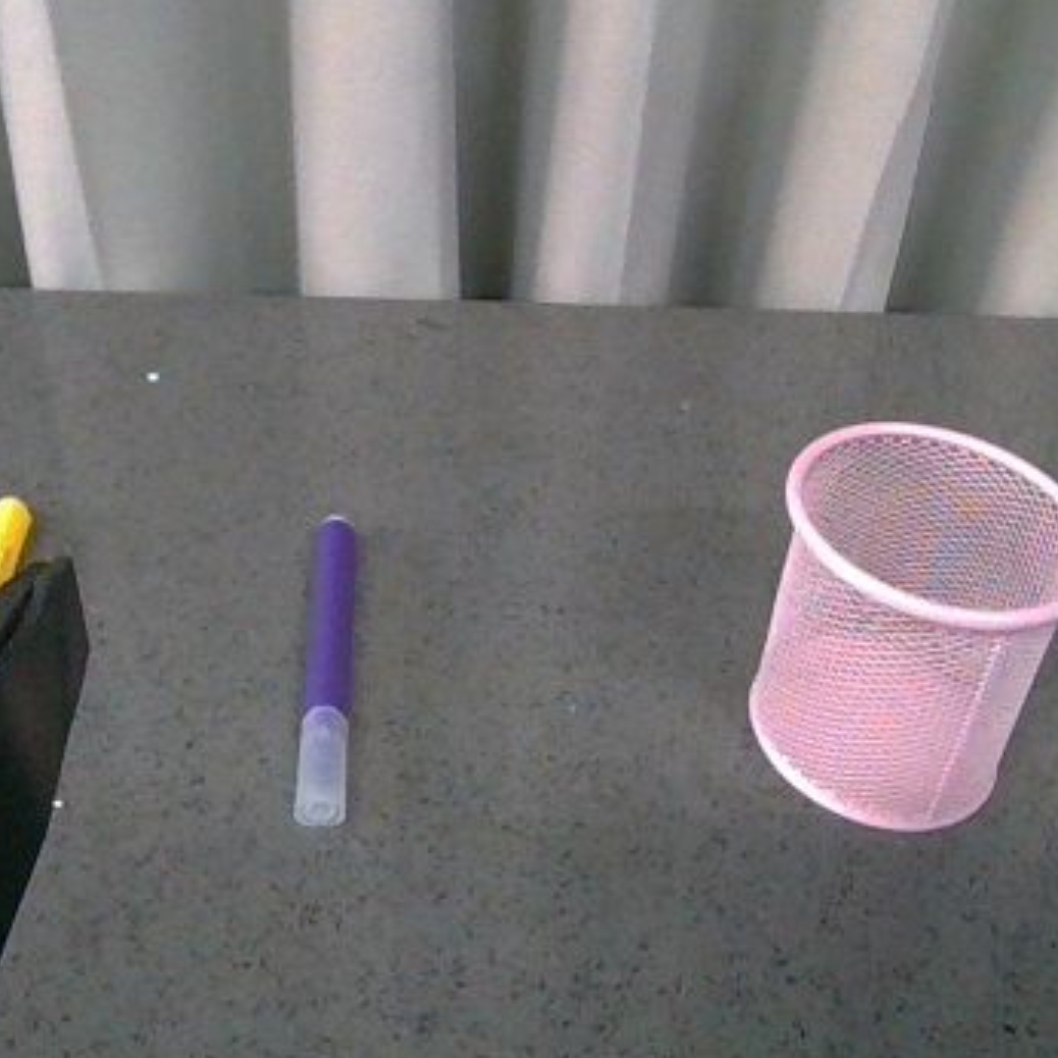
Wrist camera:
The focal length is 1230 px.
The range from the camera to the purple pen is 432 mm.
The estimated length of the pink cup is 123 mm.
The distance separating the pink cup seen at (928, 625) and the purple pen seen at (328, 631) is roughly 205 mm.
